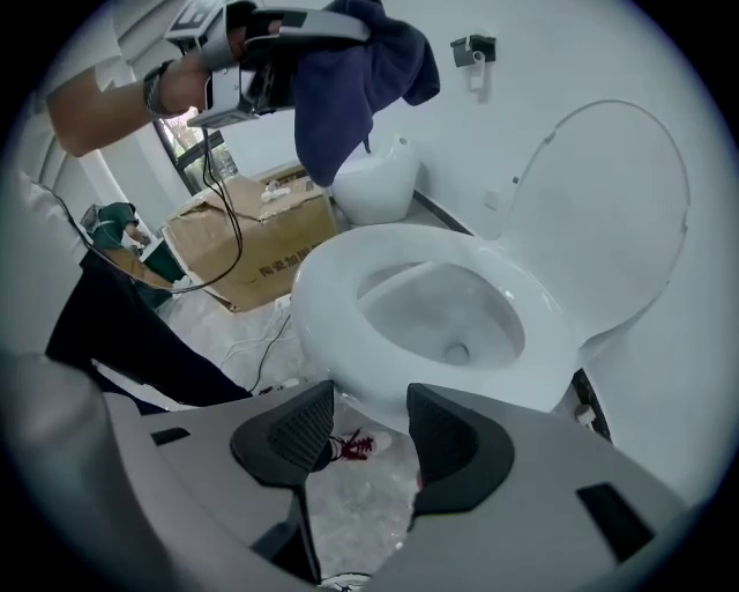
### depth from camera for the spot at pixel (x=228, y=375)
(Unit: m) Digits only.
0.690

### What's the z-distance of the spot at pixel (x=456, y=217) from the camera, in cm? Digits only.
102.9

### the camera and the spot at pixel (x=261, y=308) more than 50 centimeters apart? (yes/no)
Yes

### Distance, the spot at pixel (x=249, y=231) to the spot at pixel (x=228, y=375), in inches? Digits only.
27.7

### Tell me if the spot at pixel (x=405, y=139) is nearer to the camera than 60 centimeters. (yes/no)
No

